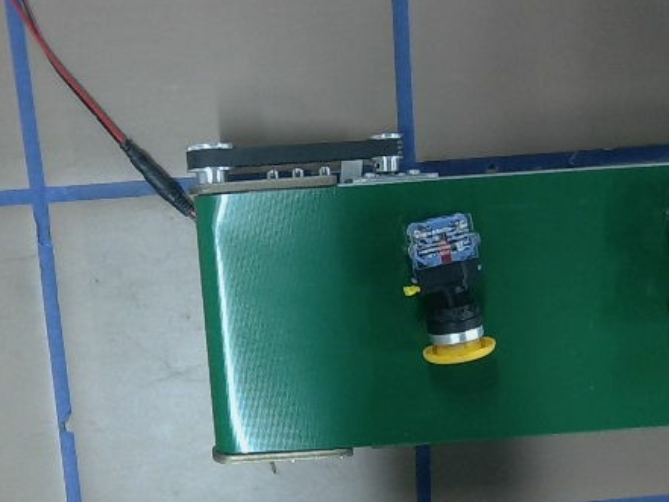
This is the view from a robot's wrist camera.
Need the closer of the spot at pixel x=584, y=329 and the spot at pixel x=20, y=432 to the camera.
In the depth comparison of the spot at pixel x=584, y=329 and the spot at pixel x=20, y=432, the closer one is the spot at pixel x=584, y=329.
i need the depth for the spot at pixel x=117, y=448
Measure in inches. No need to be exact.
Relative to the camera, the spot at pixel x=117, y=448 sits at a depth of 18 inches.
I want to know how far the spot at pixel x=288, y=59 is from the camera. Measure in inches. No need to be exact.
In camera coordinates, the spot at pixel x=288, y=59 has a depth of 18 inches.
